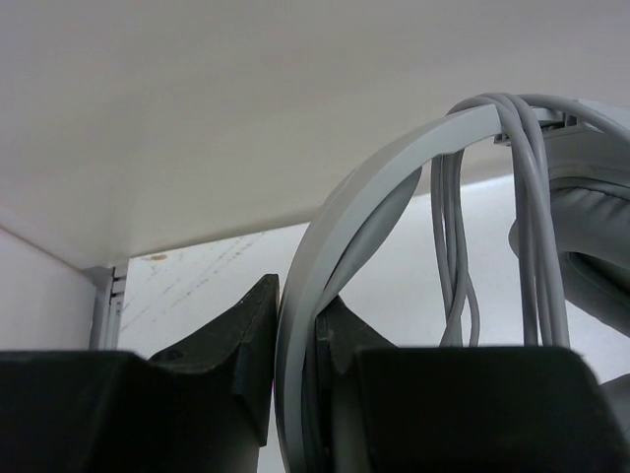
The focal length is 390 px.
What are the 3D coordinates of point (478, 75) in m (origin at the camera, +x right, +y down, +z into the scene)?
(0.179, -0.184, 0.423)

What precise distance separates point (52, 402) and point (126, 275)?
2.243 feet

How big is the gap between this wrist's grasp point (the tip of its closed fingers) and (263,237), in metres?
0.474

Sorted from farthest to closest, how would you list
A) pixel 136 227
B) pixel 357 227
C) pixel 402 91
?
pixel 136 227 > pixel 402 91 > pixel 357 227

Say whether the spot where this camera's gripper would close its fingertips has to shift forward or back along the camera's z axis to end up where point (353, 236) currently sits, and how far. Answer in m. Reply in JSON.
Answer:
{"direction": "back", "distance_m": 0.042}

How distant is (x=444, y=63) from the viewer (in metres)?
0.403

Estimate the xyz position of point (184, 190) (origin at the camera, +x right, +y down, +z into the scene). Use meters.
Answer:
(-0.181, -0.070, 0.524)

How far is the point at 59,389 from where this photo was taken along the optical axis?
3.2 centimetres

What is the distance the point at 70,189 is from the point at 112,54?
22.3 cm

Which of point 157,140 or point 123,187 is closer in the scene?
point 157,140

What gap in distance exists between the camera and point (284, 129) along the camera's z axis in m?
0.451

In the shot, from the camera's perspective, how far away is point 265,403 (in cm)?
9.5

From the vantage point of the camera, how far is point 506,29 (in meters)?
0.377

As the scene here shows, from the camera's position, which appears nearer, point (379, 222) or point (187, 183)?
point (379, 222)

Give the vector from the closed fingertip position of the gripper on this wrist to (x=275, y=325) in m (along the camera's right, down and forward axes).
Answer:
(-0.007, 0.008, -0.036)

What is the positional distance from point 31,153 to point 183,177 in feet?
0.543

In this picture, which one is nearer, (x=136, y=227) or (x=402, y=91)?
(x=402, y=91)

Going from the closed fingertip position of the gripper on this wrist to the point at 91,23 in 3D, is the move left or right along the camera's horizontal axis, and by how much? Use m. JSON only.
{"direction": "left", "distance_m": 0.185}

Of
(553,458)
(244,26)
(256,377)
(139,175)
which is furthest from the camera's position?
(139,175)

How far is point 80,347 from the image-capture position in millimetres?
644

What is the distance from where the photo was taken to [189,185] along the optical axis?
1.692ft

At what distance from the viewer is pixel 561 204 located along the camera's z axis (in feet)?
0.486

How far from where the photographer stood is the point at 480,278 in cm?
51.5

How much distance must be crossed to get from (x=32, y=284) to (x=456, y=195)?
663mm

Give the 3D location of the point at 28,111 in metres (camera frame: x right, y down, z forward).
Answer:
(-0.294, -0.132, 0.387)

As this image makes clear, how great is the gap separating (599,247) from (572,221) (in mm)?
13

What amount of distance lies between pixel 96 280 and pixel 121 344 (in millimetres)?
168
